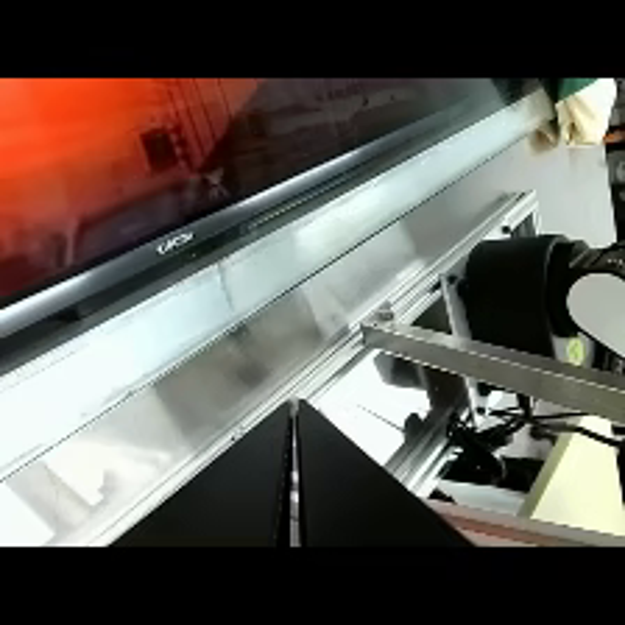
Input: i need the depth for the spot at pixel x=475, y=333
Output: About 59.4 cm.
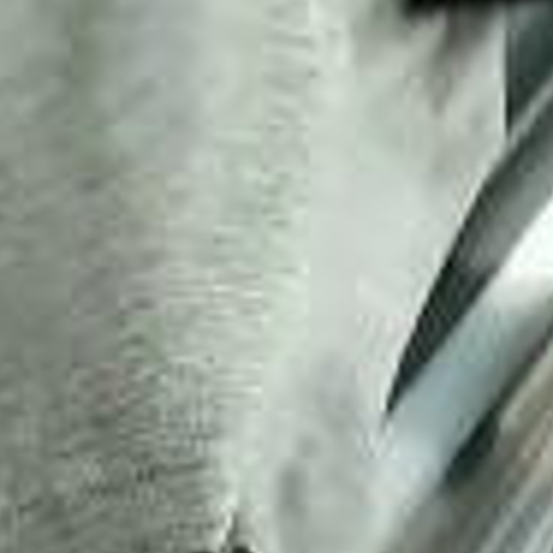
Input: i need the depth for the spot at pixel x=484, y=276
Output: About 53.4 cm.
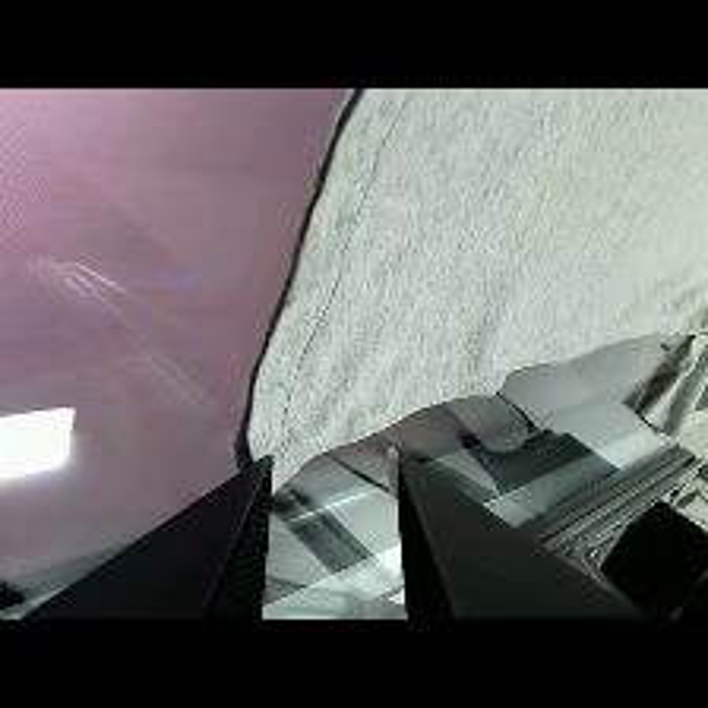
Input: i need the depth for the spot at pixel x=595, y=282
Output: About 32.1 cm.
